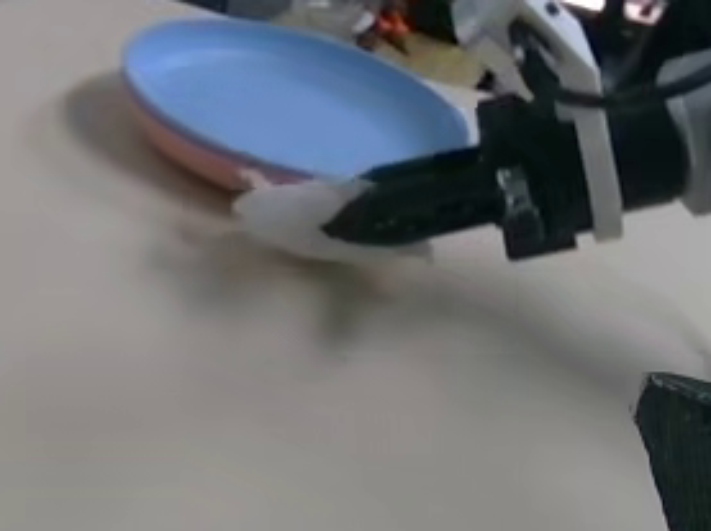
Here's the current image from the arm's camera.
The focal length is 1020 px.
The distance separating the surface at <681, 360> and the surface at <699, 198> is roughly 8.3 cm.
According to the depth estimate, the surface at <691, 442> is 9.7 cm from the camera.
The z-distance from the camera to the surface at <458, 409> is 37.9 cm.
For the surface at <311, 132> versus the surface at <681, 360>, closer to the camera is the surface at <681, 360>.
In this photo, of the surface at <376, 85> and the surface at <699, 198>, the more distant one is the surface at <376, 85>.
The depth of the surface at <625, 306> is 48.8 cm.
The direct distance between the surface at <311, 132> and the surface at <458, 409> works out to 23.4 cm.
